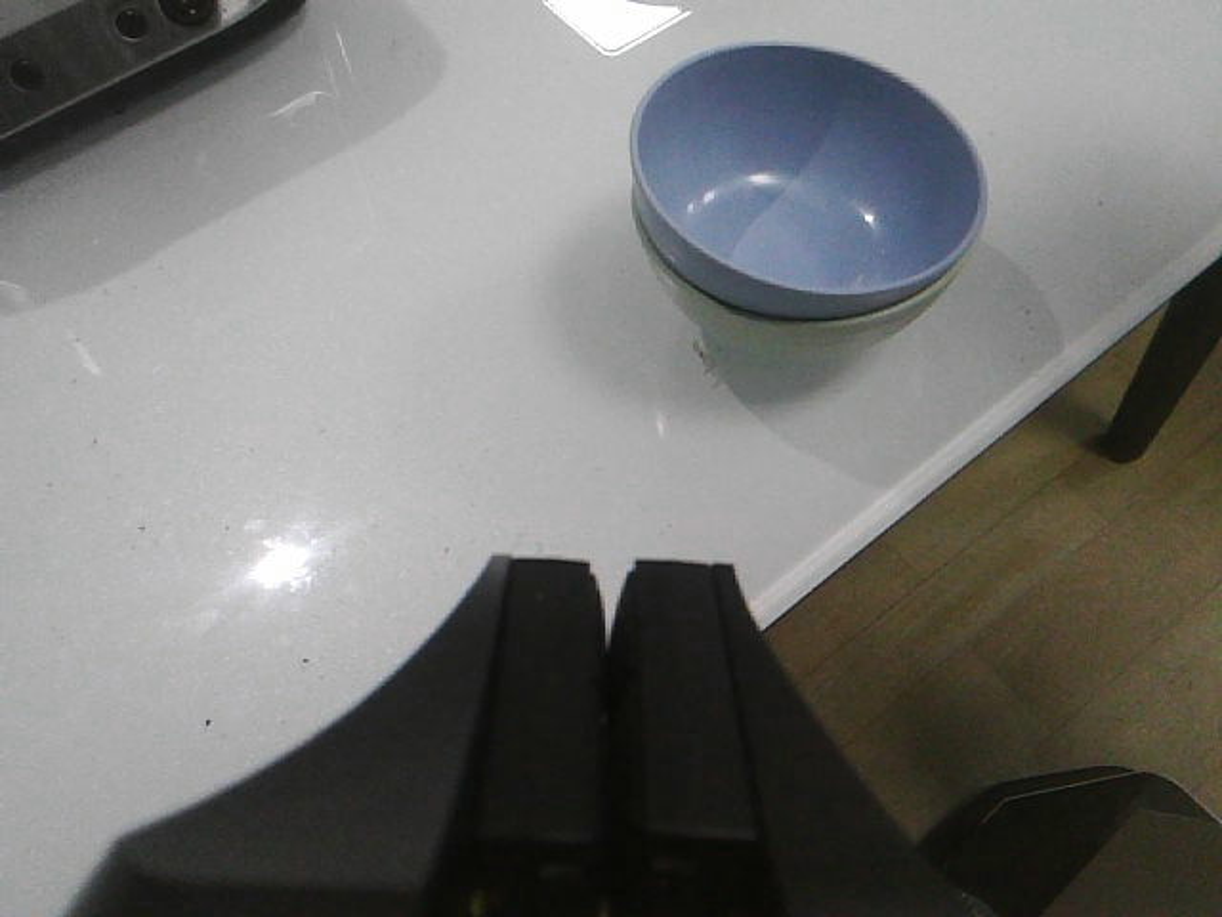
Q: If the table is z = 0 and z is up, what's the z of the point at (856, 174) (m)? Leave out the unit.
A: 0.028
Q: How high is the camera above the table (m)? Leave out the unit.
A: 0.328
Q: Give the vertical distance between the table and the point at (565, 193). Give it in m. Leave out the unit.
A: 0.000
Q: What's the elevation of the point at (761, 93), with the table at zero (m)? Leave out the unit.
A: 0.055
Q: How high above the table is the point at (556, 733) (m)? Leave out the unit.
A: 0.244
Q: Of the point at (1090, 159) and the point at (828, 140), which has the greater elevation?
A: point at (828, 140)
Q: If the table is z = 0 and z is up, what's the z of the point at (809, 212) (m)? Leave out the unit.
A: 0.020
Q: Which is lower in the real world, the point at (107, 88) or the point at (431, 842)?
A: point at (107, 88)
